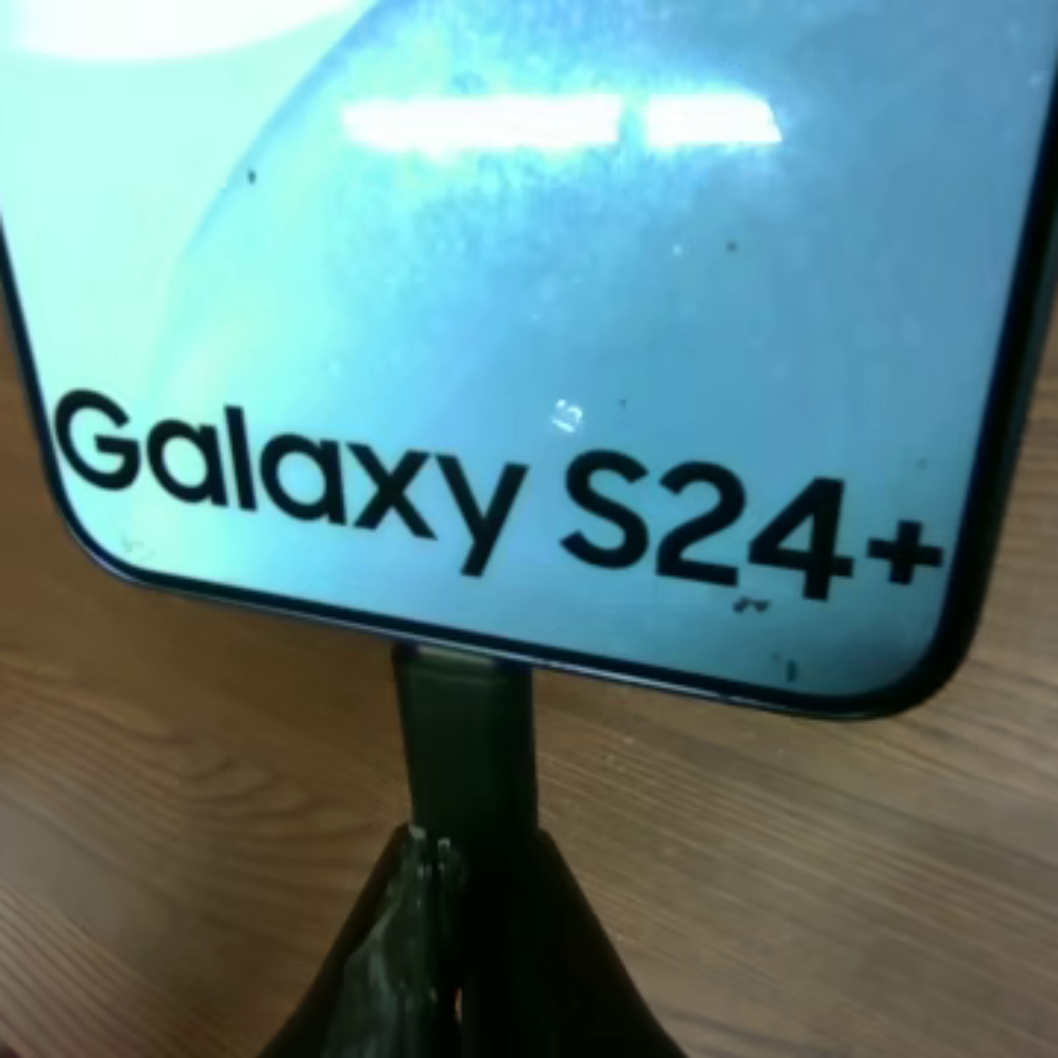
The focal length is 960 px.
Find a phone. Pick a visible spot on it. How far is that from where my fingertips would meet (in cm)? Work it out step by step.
Where the fingertips would meet: pixel (497, 876), depth: about 9.5 cm
Phone: pixel (530, 295), depth: about 6.1 cm
Ahead = object depth - fingertip depth = 6.1 - 9.5 = -3.4 cm
Right of the fingertips: about 0.2 cm
Down from the fingertips: about -5.0 cm
Straight-line distance = sqrt(ahead^2 + right^2 + down^2) = sqrt((-3.4)^2 + 0.2^2 + (-5.0)^2) = 6.0 cm
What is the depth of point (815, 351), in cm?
5.6
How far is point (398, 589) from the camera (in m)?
0.073
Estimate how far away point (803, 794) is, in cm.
38.2
